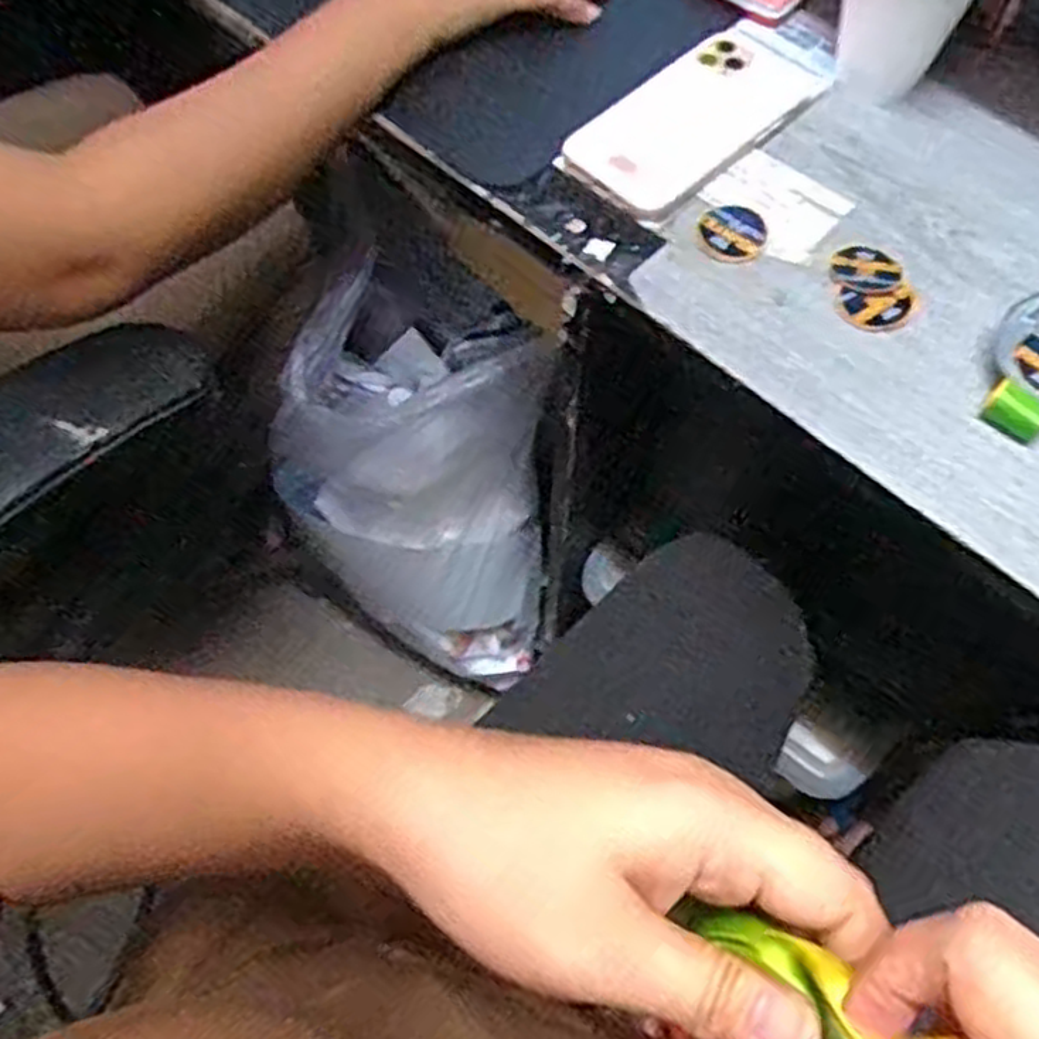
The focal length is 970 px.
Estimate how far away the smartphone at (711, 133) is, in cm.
55.9
